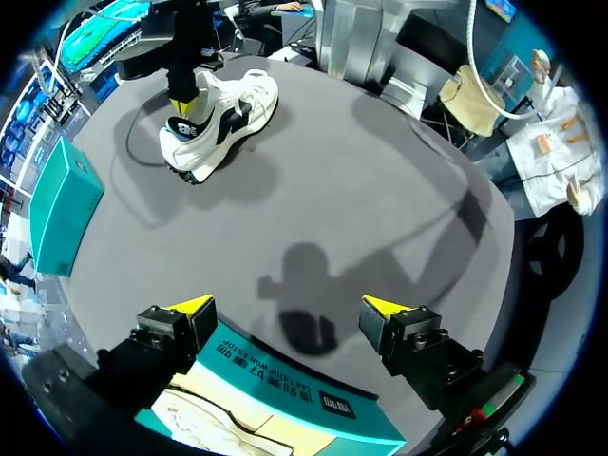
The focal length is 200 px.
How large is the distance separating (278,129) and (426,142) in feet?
1.15

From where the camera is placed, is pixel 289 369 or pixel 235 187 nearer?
pixel 289 369

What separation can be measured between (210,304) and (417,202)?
388mm

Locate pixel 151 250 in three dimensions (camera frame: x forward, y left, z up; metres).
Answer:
(0.309, 0.279, -0.044)

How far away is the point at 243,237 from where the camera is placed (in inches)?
12.63

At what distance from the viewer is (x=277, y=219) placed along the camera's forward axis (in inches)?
12.98

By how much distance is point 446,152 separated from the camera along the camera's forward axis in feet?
1.25

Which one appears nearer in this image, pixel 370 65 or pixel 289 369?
pixel 289 369

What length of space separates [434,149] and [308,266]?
41.1 cm

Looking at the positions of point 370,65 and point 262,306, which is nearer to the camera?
point 262,306

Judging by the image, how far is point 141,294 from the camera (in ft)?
0.94

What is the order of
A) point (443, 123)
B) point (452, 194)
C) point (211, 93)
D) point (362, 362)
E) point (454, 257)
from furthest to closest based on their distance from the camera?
point (443, 123)
point (452, 194)
point (454, 257)
point (362, 362)
point (211, 93)

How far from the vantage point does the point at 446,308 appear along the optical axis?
0.29m

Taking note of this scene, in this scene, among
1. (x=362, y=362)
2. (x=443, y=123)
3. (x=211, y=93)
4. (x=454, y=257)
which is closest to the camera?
(x=211, y=93)

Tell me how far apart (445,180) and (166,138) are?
55.6 centimetres

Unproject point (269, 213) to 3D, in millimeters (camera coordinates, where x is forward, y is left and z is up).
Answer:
(332, 47, 24)

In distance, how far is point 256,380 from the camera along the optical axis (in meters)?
0.17

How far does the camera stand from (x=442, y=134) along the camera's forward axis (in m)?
1.23

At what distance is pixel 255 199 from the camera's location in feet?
1.11

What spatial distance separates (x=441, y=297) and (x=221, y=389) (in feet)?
1.27

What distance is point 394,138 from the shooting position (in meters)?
0.38

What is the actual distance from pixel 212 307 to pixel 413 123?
1.813 feet

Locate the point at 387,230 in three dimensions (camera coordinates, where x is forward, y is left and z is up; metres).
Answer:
(0.329, -0.157, -0.005)
